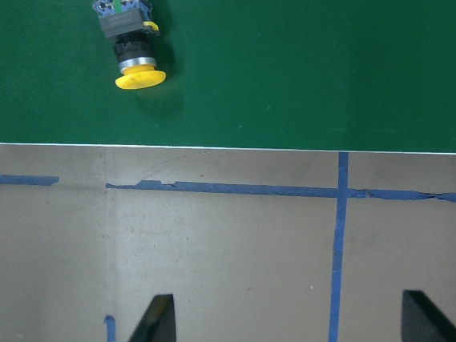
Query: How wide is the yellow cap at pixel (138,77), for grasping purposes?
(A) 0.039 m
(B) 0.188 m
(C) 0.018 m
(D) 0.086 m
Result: C
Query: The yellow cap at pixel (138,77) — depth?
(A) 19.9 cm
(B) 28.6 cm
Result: B
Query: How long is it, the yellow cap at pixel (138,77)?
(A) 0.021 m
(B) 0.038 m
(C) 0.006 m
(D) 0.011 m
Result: B
